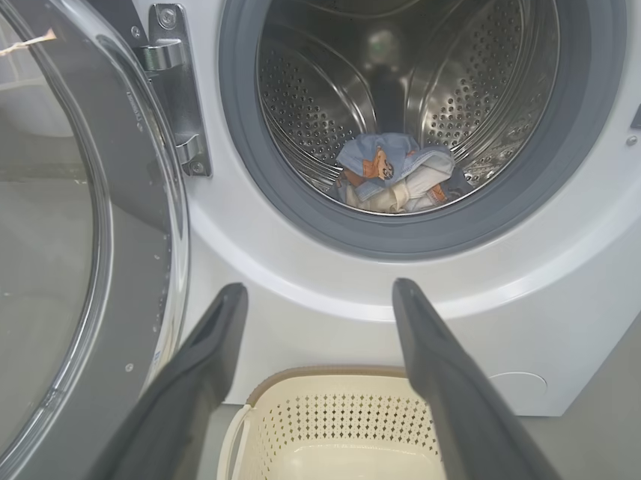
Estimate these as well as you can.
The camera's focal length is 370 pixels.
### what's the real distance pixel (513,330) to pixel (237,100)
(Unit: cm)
37.9

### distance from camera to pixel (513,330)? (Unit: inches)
16.2

